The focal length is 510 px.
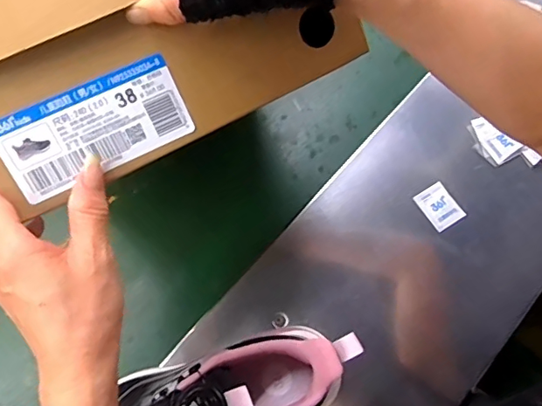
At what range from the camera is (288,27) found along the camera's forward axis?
322 millimetres

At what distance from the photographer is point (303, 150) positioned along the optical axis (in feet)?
1.920

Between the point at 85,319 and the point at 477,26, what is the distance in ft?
0.879

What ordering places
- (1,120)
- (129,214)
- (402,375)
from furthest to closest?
(129,214), (402,375), (1,120)

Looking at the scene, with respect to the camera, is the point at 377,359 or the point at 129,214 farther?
the point at 129,214

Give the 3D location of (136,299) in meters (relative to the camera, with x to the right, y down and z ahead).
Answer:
(-0.139, 0.101, 0.529)

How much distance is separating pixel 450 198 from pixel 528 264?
102 millimetres

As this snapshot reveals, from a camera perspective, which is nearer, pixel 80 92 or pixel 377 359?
pixel 80 92

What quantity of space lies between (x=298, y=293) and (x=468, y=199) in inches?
8.11

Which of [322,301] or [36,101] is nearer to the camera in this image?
[36,101]

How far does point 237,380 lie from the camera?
1.433ft

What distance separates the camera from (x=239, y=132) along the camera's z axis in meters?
0.603

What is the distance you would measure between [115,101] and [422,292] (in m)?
0.362

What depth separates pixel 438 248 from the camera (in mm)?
522

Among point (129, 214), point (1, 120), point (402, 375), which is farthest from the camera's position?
point (129, 214)

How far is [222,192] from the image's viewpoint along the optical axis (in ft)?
1.927

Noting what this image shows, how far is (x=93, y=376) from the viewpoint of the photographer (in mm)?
267

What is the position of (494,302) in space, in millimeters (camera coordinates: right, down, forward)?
(222, 99, 499)

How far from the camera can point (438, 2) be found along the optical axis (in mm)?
279

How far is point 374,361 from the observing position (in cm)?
50.3

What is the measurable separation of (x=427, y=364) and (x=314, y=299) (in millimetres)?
129

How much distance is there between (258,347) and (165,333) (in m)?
0.156

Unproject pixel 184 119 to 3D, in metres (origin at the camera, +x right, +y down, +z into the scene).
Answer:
(-0.053, -0.052, 0.316)
